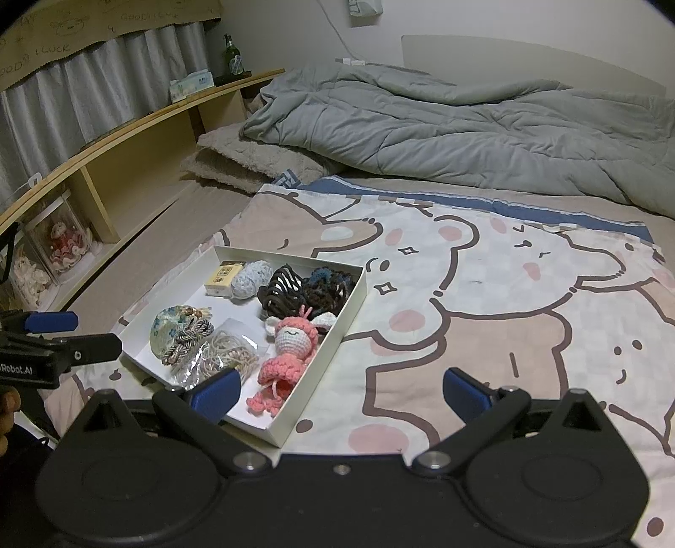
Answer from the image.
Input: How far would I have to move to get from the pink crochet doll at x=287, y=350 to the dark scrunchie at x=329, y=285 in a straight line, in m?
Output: About 0.107 m apart.
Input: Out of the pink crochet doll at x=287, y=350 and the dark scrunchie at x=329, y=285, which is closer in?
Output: The pink crochet doll is closer.
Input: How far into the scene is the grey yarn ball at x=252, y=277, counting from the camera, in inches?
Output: Maybe 19.1 in.
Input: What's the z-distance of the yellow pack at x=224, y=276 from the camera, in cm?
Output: It's about 51.6 cm away.
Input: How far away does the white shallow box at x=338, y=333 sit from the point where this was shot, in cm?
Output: About 39.2 cm from the camera.
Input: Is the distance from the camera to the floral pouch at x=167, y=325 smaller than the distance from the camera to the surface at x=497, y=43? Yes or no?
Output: yes
